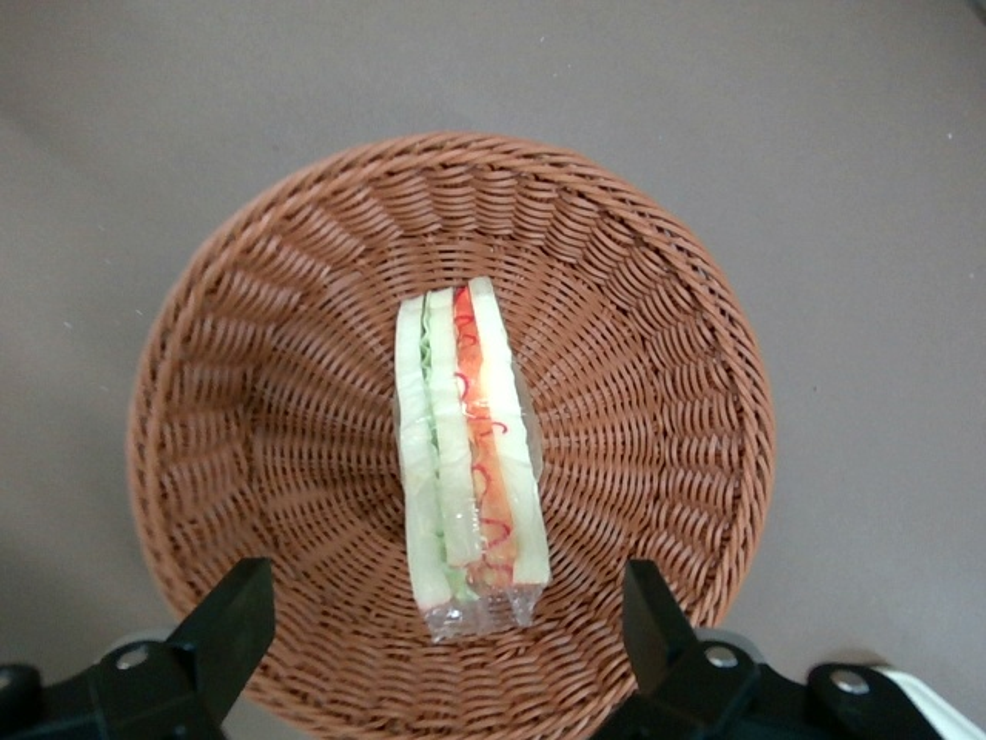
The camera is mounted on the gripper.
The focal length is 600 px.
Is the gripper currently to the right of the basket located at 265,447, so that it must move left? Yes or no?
Yes.
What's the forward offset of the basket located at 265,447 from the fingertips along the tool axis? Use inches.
Roughly 5.8 inches.
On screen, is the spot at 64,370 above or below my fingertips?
Above.
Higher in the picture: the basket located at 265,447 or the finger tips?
The basket located at 265,447.
